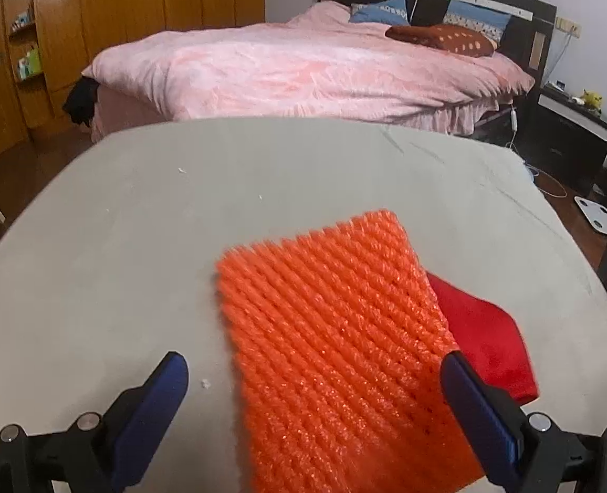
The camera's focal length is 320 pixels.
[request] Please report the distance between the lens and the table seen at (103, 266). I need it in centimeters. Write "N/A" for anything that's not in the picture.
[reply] Approx. 19.5 centimetres.
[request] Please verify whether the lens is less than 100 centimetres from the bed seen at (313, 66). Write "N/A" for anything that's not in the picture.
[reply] Yes.
